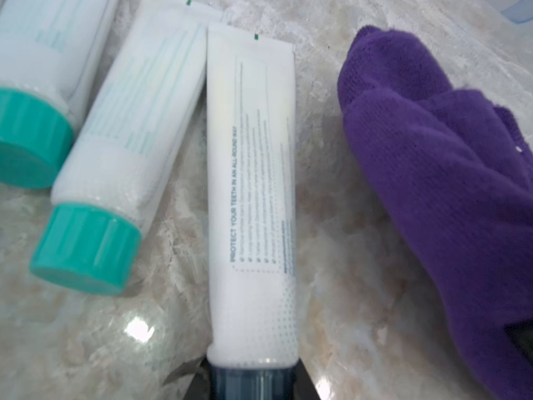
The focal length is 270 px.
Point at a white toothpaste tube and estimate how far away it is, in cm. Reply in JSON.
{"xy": [253, 354], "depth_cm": 7.8}
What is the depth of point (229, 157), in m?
0.103
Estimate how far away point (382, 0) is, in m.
0.212
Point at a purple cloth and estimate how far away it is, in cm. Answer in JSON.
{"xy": [502, 242], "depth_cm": 7.2}
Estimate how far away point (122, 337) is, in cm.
9.2
